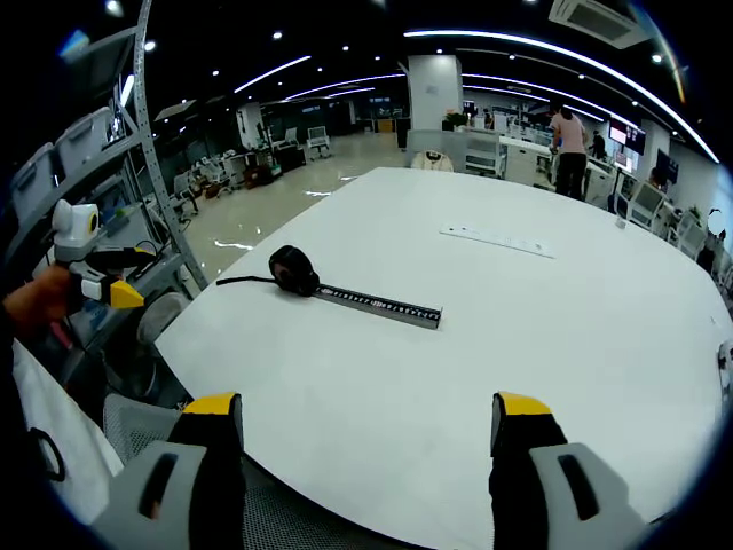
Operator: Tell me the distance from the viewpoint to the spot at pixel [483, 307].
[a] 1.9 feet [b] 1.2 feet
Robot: [b]
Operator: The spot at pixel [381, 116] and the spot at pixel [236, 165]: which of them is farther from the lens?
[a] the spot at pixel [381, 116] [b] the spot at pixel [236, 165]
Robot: [a]
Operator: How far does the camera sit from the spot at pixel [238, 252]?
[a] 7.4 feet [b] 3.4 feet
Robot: [a]
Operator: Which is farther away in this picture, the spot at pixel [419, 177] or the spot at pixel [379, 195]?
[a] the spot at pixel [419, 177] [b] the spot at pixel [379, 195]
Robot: [a]
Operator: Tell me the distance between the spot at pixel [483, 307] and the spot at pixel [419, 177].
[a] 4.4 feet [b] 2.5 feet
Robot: [b]
